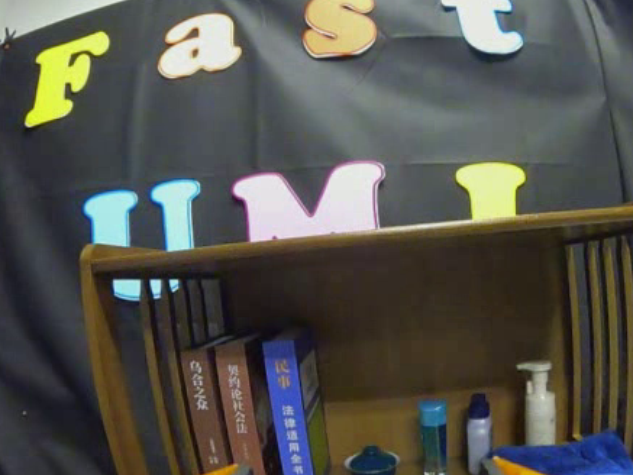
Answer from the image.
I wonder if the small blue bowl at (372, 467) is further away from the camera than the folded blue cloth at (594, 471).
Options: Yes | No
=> Yes
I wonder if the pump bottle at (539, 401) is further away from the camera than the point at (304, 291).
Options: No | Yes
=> No
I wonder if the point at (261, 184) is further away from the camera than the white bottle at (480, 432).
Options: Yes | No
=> Yes
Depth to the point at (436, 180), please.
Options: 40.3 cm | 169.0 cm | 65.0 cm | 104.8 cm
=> 104.8 cm
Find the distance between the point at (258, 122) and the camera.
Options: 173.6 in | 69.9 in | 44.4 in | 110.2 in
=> 44.4 in
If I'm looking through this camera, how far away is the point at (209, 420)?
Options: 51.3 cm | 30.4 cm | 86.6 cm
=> 51.3 cm
